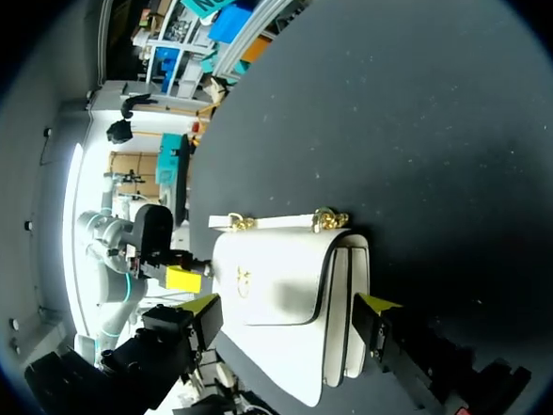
Give the depth of the point at (247, 91) relative to the camera. Report lengths in cm. Number only.
35.0

The point at (301, 122) and the point at (163, 203): distance in cm? Number only.
176.8

So how far is the point at (190, 144) from the point at (164, 278) in cm? Number only.
142.8

The point at (190, 144) — depth in cm? Number only.
138.8

